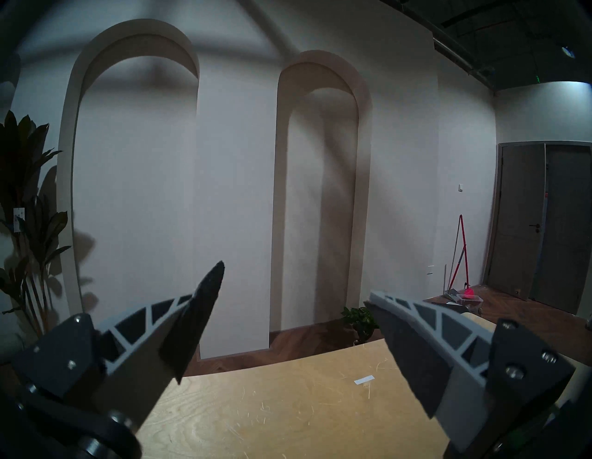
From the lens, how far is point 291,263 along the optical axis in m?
1.813

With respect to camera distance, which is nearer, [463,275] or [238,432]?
[238,432]

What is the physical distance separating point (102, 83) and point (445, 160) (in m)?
3.225

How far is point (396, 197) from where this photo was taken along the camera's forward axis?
75.30 inches

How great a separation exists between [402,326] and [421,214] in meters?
2.322

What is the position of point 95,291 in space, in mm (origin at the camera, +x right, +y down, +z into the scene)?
(-1319, 414, 1302)

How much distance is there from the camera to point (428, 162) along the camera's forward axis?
2029 millimetres

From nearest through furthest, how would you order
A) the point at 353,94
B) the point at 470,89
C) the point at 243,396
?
the point at 243,396, the point at 353,94, the point at 470,89

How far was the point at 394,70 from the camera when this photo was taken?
176.2 centimetres

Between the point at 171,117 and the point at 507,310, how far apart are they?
3.791 meters

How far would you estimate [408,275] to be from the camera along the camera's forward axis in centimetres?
209.4

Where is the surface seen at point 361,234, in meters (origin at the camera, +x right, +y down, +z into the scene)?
(0.571, 0.038, 1.862)

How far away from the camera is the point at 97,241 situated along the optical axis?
128.0 cm

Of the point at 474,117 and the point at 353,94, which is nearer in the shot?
the point at 353,94

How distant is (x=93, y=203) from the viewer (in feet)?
4.083

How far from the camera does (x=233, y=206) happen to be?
140.5 cm

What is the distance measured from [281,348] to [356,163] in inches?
63.74

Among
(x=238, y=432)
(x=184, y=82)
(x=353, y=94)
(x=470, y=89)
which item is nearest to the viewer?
(x=238, y=432)

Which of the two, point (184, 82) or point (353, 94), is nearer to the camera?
point (184, 82)

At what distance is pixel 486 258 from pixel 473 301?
131.4 cm

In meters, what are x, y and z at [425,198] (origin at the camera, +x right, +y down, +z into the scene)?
(1.262, -0.302, 2.060)

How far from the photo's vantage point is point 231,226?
55.80 inches

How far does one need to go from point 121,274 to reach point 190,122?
3.616 feet
